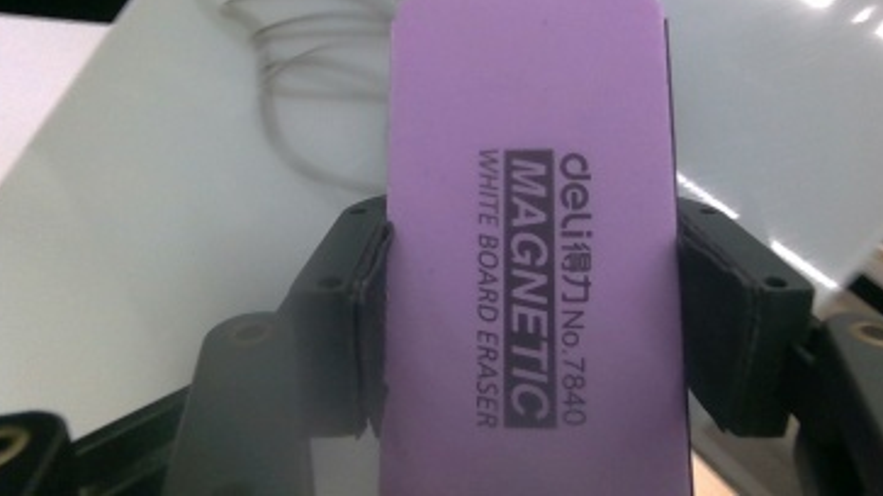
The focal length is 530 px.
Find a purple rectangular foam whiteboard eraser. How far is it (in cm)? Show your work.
Position in the image: (538, 395)
Edges: (395, 237), (675, 237)
Apparent size = 675 - 395 = 280 px
Real size ~ 4.6 cm
Distance = focal length * real size / apparent size = 530 * 4.6 / 280 = 8.7 cm
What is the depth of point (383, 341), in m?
0.085
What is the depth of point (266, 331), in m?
0.068
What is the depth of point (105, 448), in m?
0.061
